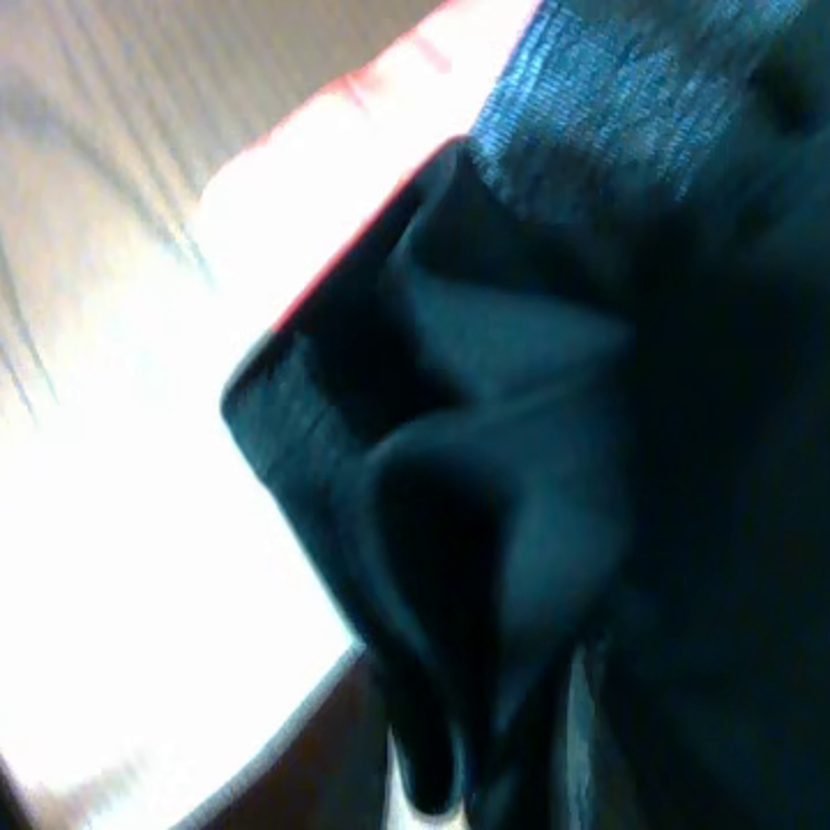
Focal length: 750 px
How much lateral travel brings the tool tip in line with the dark garment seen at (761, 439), in m? -> right by 0.062 metres
How far ahead, along the approach direction, is the dark garment from the gripper fingers, in m? -> roughly 0.077 metres
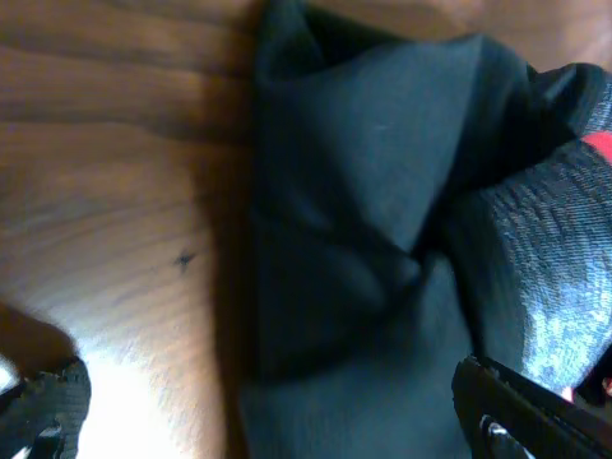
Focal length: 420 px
How much lateral travel brings the tool tip in line with the black cloth seen at (402, 121), in m? -> right by 0.038 metres
How far ahead, along the approach direction, is the black cloth seen at (402, 121) from the gripper fingers, in m? -> roughly 0.049 metres
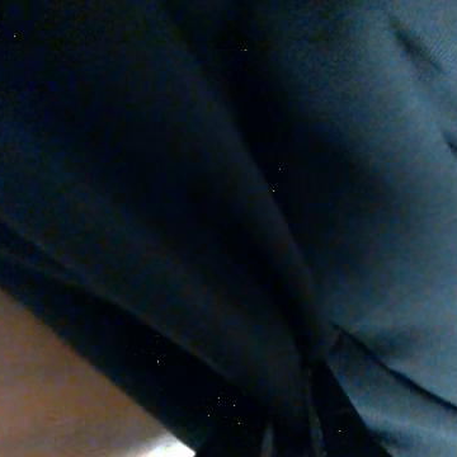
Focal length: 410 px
How much lateral travel brings the tool tip in line with the dark garment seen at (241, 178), in m? -> left by 0.009 metres
How far ahead, along the approach direction, is the dark garment from the gripper fingers, in m? -> roughly 0.007 metres
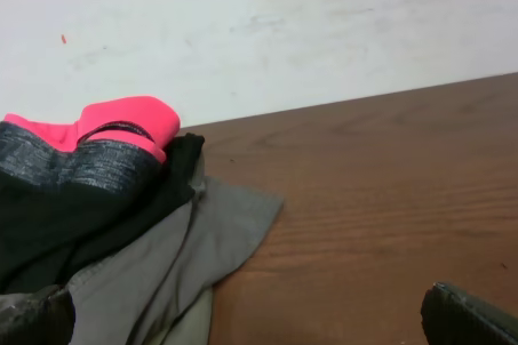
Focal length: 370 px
How much lateral travel brings the tool tip in line with the dark garment seen at (55, 207), in m? -> left by 0.124 metres
How far ahead, along the approach direction, is the dark garment seen at (55, 207) from the gripper fingers, in m? -> roughly 0.131 metres
